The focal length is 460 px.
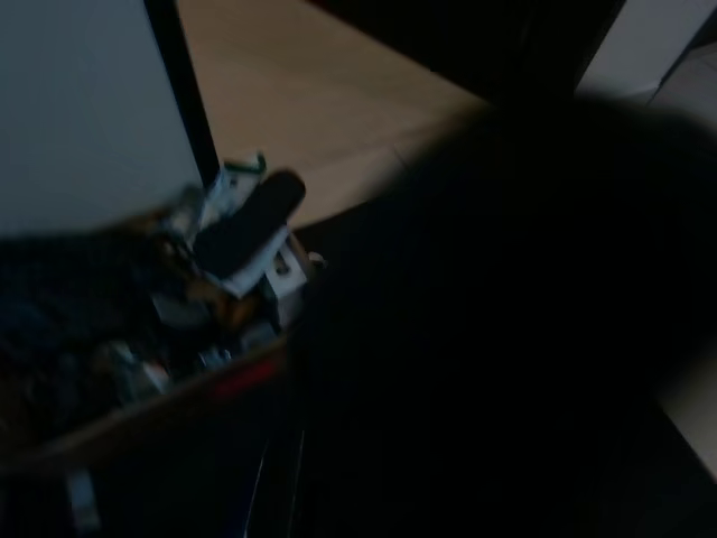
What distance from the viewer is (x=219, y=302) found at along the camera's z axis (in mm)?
626

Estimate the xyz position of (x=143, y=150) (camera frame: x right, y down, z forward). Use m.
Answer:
(-0.287, -0.152, 0.606)

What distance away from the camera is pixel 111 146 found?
579 mm

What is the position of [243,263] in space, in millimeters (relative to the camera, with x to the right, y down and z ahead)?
(-166, 0, 658)

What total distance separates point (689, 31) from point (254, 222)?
97.9 centimetres

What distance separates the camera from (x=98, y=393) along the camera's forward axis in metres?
0.59

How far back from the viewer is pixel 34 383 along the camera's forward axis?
0.58 metres

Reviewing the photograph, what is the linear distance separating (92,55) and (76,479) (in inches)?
21.91

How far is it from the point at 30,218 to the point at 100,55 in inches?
9.94

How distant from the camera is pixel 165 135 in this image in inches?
23.80

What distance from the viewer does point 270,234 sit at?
667 mm

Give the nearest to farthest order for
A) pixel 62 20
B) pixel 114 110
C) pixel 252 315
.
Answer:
1. pixel 62 20
2. pixel 114 110
3. pixel 252 315

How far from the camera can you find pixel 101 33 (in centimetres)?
47.7

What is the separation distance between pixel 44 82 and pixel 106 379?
370 millimetres

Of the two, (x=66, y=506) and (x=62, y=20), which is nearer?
(x=62, y=20)

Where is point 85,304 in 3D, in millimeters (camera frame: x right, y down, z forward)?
(-342, 50, 568)

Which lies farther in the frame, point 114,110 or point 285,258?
point 285,258

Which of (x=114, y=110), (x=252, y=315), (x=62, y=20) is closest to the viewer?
(x=62, y=20)

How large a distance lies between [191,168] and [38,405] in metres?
0.37

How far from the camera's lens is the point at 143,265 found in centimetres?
61.5

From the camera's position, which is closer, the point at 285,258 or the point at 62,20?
the point at 62,20

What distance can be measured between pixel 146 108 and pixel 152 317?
0.27 metres

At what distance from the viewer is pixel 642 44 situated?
91.3 centimetres
